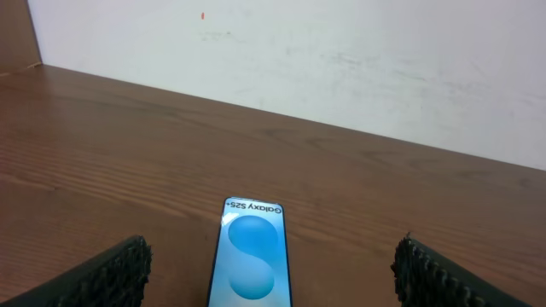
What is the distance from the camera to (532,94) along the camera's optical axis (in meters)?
0.559

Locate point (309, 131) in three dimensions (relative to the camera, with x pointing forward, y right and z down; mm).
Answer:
(575, 71, -46)

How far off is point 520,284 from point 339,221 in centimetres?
22.5

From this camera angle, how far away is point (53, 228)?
274mm

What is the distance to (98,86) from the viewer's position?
0.570 metres

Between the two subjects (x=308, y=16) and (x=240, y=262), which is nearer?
(x=240, y=262)

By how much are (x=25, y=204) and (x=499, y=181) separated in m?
0.765

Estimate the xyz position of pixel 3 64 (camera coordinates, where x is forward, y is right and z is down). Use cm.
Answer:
(53.9, -53.1, -17.6)

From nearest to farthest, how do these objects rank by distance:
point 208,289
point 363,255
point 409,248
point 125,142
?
point 409,248 < point 208,289 < point 363,255 < point 125,142

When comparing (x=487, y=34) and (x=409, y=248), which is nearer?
(x=409, y=248)

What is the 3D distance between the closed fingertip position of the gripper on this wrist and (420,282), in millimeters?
46

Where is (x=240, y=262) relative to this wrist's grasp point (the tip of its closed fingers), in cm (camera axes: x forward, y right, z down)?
(17.9, -3.3, 7.3)

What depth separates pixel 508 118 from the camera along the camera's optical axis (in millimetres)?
588

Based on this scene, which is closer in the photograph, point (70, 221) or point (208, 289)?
point (208, 289)

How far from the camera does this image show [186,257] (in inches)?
10.89

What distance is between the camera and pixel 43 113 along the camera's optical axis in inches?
17.51

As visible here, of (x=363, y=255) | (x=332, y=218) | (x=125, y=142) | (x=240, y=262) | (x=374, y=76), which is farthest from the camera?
(x=374, y=76)

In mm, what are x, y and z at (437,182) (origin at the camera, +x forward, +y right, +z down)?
(501, 295, 51)

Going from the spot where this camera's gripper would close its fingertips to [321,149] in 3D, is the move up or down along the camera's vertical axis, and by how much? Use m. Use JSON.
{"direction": "up", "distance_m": 0.042}

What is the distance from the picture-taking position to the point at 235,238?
0.297 metres

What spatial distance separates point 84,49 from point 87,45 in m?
0.014

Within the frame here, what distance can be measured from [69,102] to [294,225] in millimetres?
456

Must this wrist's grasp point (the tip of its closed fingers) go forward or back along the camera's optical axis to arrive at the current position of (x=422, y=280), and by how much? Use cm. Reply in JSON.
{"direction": "back", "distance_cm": 1.7}

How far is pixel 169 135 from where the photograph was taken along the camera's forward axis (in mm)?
464

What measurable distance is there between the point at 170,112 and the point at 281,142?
22.0cm

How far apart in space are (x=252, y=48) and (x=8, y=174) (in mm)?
430

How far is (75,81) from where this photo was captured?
569 mm
